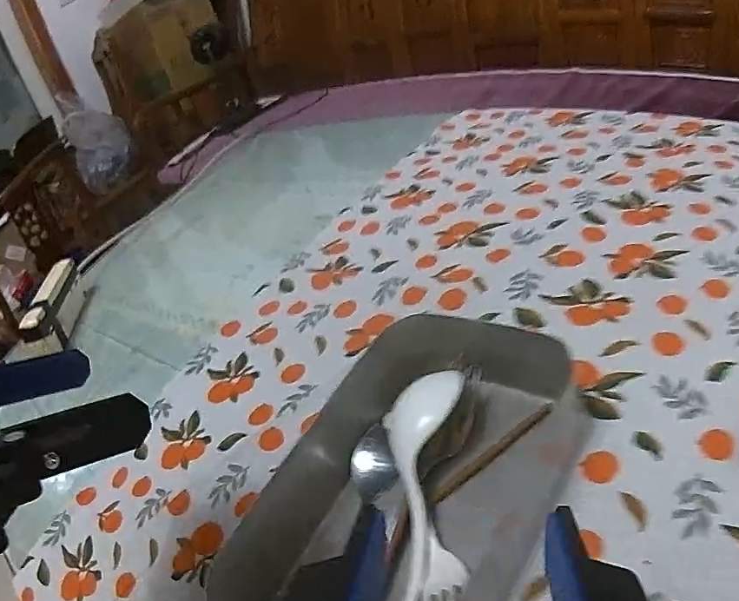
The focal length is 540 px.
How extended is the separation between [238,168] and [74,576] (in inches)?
29.57

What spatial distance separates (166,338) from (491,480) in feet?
1.342

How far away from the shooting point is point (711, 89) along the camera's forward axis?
0.870 metres

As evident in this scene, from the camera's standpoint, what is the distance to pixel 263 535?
0.258m

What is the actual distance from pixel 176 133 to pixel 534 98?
4.292 feet

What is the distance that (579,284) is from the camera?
1.237 feet

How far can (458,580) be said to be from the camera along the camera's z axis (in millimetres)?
229

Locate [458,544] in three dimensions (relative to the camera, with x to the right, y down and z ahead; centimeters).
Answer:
(4.3, 12.4, 25.1)

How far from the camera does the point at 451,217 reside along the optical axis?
513 millimetres

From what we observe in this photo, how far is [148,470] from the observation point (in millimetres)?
390

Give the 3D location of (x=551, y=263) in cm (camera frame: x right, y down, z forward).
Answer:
(14.2, -3.2, 40.5)

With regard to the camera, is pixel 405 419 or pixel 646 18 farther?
pixel 646 18

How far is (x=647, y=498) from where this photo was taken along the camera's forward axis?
230mm

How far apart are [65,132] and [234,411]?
1831 mm

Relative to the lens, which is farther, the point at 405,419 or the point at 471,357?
the point at 471,357

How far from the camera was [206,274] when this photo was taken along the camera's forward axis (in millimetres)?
634

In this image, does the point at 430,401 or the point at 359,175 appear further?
the point at 359,175

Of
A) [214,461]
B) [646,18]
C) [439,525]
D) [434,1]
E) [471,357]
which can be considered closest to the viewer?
[439,525]

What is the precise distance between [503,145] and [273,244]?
295 mm

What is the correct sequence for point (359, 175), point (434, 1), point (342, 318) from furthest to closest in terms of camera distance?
point (434, 1)
point (359, 175)
point (342, 318)

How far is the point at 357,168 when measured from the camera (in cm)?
71.1

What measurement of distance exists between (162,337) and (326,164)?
353 millimetres

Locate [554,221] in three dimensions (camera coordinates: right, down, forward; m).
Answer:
(0.159, -0.073, 0.449)
